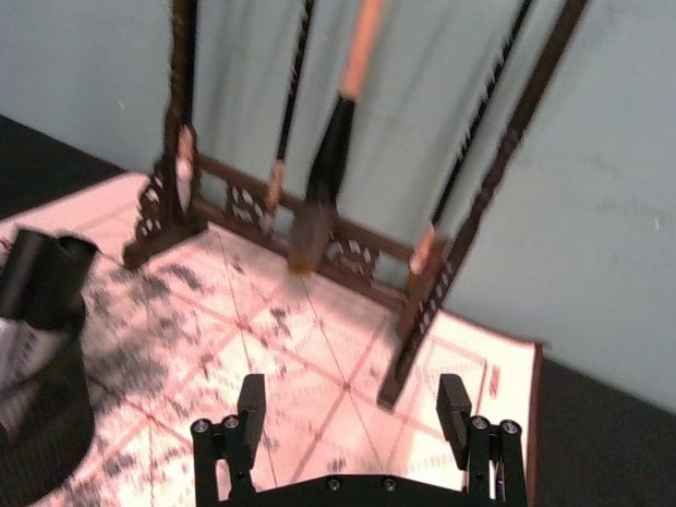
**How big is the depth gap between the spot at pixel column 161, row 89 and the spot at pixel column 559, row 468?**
The spot at pixel column 161, row 89 sits 14.3cm further back.

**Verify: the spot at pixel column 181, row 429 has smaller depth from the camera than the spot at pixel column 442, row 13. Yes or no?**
yes

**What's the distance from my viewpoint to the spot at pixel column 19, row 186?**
Roughly 45.0cm.

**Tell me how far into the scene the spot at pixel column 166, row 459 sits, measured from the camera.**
26.2cm.

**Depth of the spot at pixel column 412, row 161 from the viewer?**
The depth is 39.2cm.

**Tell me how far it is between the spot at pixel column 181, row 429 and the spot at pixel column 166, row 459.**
Somewhere around 2.1cm.

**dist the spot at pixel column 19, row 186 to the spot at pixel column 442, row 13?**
They're about 45.3cm apart.

